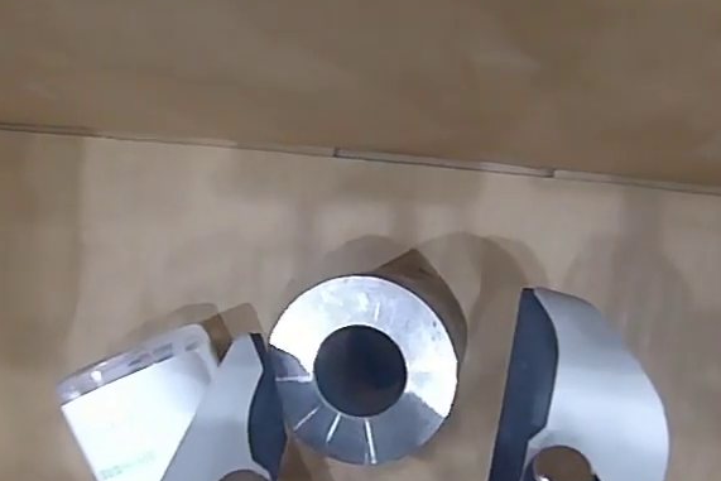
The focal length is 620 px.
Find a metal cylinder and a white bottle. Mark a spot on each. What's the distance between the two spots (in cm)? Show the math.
Metal cylinder: at (364, 351), depth ~ 12.0 cm
White bottle: at (128, 407), depth ~ 14.9 cm
Difference across the image ~ 5.9 cm
Depth difference = 14.9 - 12.0 = 2.9 cm
Distance = sqrt(difference across the image**2 + depth difference**2) = sqrt(5.9**2 + 2.9**2) = 6.6 cm
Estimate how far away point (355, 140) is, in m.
0.152
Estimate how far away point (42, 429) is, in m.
0.198
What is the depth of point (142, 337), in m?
0.187
